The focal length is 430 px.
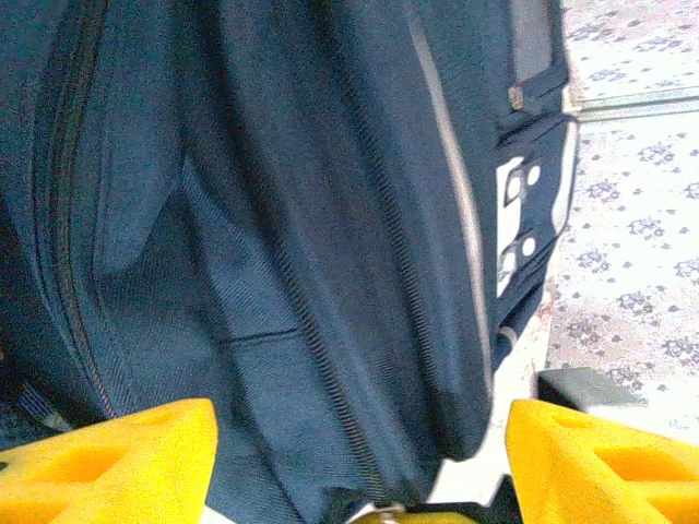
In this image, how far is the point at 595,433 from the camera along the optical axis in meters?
0.072

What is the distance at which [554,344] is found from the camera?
71.3 centimetres

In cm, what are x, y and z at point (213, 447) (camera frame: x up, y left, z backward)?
(-4.0, 3.1, -9.3)

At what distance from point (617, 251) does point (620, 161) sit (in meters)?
0.147

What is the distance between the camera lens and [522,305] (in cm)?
39.0

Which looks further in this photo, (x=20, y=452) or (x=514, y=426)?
(x=514, y=426)

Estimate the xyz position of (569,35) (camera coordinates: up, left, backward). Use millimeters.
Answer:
(292, -275, -544)

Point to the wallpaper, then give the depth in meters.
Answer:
(644, 251), 0.650 meters

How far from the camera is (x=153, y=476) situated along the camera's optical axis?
2.65 inches

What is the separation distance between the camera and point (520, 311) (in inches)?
15.18

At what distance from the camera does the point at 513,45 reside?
0.940 feet

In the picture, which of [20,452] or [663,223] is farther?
[663,223]

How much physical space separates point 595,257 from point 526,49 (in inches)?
19.34

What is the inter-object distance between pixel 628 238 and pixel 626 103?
0.213 meters

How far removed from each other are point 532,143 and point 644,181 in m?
0.477

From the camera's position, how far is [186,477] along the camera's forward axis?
7.9cm

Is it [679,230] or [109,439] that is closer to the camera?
[109,439]

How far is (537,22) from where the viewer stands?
322mm
